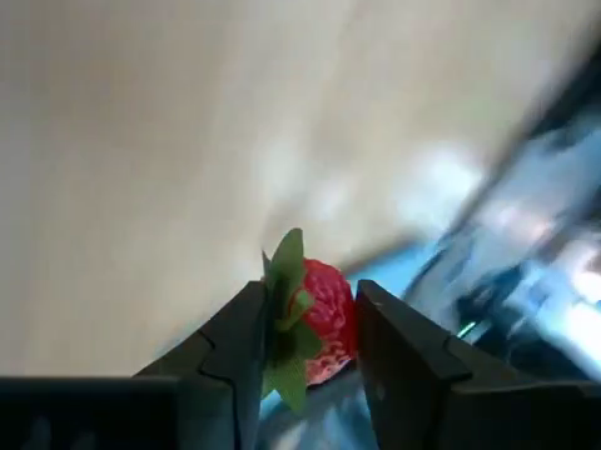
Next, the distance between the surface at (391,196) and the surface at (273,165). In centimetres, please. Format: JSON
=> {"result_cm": 11.9}
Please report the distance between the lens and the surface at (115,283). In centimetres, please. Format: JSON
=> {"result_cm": 15.4}
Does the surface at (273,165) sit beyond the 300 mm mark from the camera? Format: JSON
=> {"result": false}
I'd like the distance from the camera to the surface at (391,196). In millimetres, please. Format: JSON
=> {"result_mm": 271}
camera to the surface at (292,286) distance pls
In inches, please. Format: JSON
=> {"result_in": 3.7}
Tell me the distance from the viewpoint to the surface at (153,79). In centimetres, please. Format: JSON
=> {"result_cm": 11.7}
